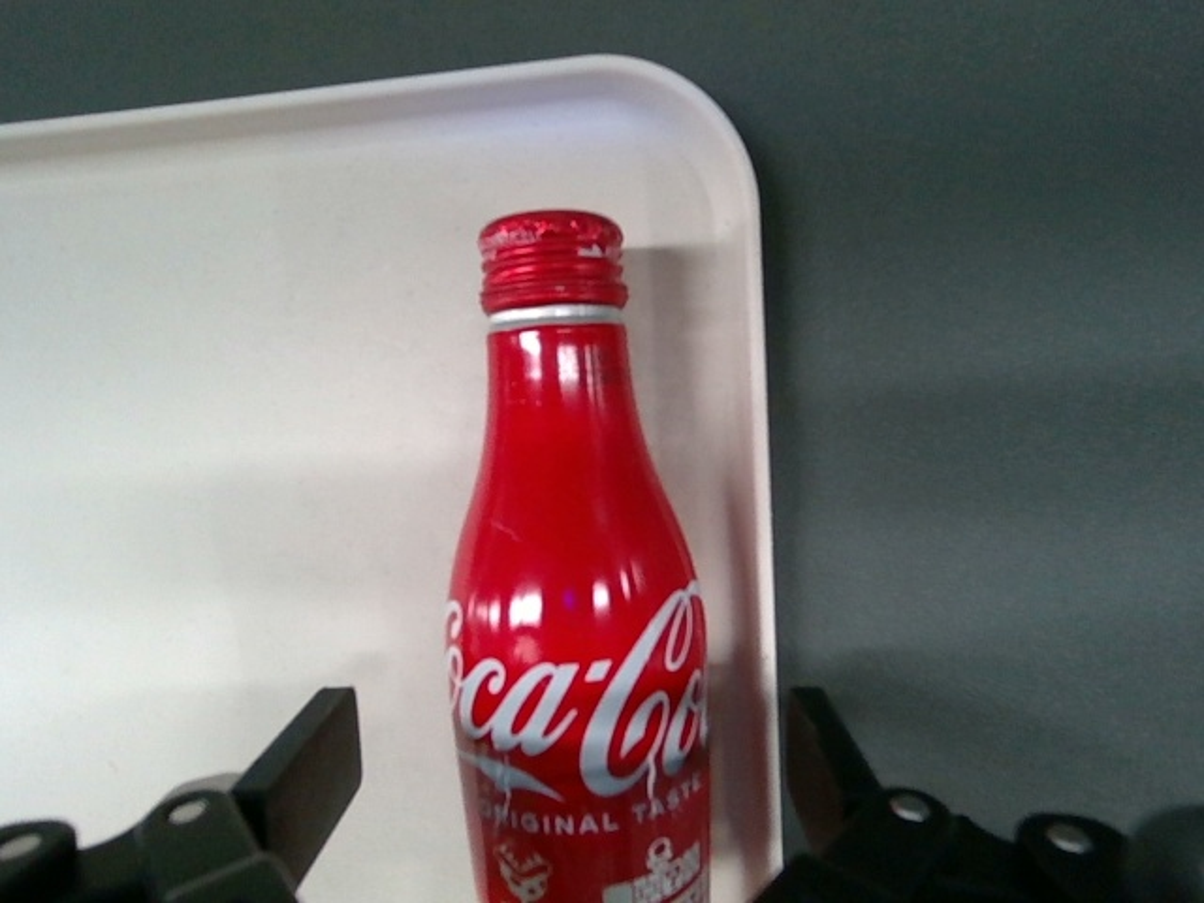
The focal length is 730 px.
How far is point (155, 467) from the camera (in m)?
0.19
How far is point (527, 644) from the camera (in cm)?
13.0
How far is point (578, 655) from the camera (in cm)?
12.9
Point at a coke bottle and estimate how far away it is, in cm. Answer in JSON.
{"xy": [574, 602], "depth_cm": 13.0}
